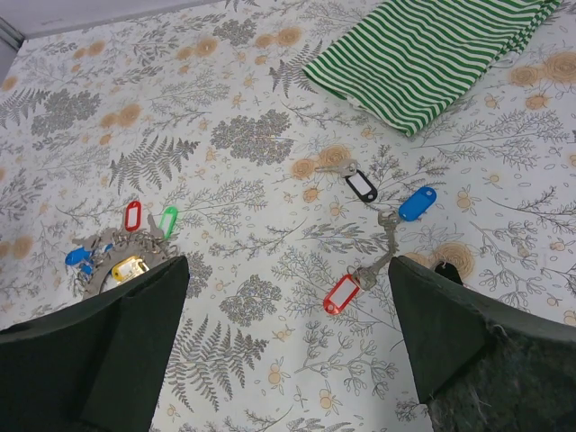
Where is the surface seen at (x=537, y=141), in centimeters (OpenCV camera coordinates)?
(26.6, -8.4, 37.5)

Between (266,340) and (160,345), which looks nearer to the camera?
(160,345)

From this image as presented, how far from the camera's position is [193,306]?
42.0 centimetres

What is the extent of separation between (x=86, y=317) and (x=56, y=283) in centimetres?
50.5

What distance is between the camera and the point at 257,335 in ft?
1.27

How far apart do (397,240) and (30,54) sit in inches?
33.38

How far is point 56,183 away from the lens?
1.870 ft

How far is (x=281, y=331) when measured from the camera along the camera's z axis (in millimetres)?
380

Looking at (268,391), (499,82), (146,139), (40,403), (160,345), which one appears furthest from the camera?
(146,139)

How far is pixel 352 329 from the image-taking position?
0.36 meters

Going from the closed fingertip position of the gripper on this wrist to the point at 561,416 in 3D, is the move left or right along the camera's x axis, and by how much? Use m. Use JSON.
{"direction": "right", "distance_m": 0.047}

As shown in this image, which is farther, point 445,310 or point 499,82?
point 499,82

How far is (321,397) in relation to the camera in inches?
13.62

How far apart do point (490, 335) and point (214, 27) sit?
25.87 inches

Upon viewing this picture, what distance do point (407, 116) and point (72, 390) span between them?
41.7cm

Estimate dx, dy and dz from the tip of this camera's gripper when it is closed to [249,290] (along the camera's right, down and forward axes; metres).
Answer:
(-0.047, 0.063, 0.259)

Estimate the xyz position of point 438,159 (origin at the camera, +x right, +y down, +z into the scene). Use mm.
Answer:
(168, -69, 400)

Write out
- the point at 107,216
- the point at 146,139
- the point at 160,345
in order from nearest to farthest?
the point at 160,345, the point at 107,216, the point at 146,139

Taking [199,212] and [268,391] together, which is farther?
[199,212]

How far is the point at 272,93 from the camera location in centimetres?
50.7

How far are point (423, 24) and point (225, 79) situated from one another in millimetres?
292

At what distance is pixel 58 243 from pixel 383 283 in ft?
1.55

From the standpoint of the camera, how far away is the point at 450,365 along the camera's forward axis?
95mm

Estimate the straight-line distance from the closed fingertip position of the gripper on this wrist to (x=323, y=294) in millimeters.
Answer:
244

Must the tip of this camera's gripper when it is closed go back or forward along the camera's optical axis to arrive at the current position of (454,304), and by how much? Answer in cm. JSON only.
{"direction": "back", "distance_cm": 5.6}

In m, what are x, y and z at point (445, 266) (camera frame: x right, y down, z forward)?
(0.156, 0.047, 0.353)

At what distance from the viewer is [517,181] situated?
36.7 centimetres
